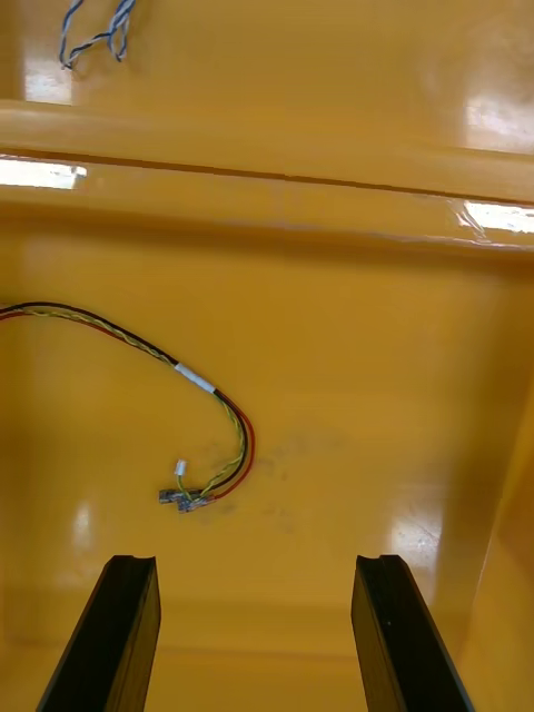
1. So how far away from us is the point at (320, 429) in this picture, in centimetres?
roughly 24.6 cm
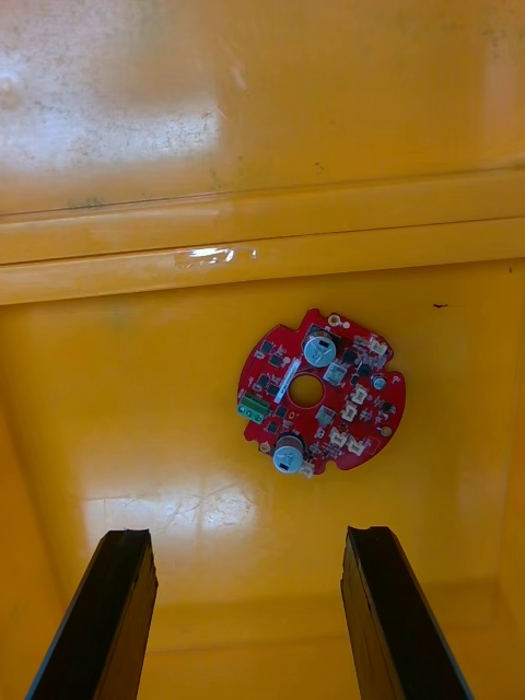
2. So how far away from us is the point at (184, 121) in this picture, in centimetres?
roughly 20.8 cm
